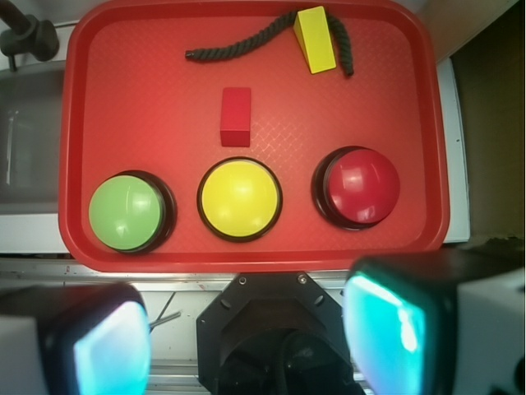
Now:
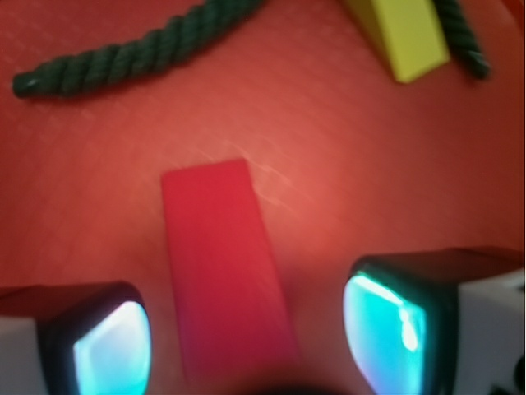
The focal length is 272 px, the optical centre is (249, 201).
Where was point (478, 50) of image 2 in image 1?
[349, 64]
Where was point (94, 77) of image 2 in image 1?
[210, 56]
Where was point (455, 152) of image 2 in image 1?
[331, 102]
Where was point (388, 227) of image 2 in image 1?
[295, 121]
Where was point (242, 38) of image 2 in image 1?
[258, 51]
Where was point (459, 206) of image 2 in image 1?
[327, 121]
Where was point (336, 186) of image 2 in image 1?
[279, 104]
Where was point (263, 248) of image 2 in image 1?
[248, 110]
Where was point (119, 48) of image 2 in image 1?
[219, 49]
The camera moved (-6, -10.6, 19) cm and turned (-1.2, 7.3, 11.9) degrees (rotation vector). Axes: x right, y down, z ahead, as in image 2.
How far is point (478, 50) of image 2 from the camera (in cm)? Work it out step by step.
Match in image 1: (349, 64)
Lens distortion: too large to triangulate
Depth ≈ 10.3 cm
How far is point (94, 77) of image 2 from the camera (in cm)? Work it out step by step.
Match in image 1: (210, 56)
Lens distortion: too large to triangulate
Depth ≈ 8.4 cm
